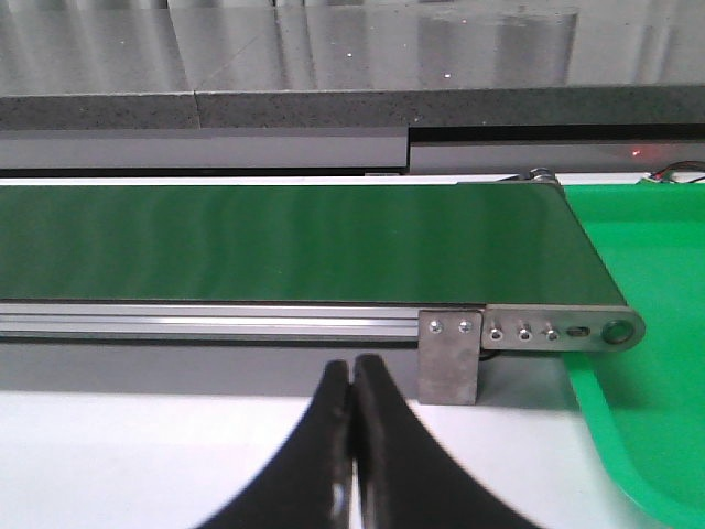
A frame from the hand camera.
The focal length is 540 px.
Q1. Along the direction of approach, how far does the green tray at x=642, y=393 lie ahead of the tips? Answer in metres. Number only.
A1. 0.173

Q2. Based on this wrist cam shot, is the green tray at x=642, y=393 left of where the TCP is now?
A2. no

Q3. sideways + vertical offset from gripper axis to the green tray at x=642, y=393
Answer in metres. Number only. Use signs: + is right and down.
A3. [0.167, 0.118]

